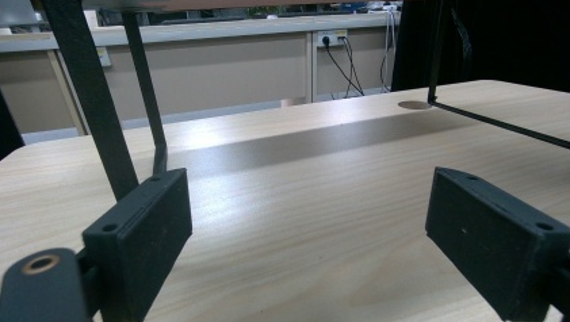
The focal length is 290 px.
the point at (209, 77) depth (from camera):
138 cm.
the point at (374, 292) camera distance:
15 cm.
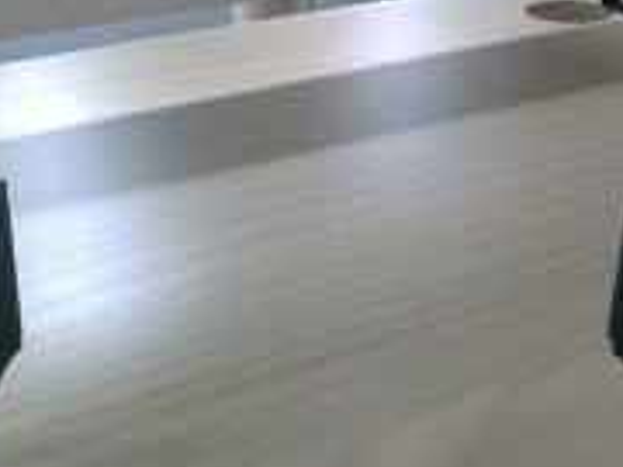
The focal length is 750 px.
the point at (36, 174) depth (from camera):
28 cm.
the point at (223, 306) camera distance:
21 cm.
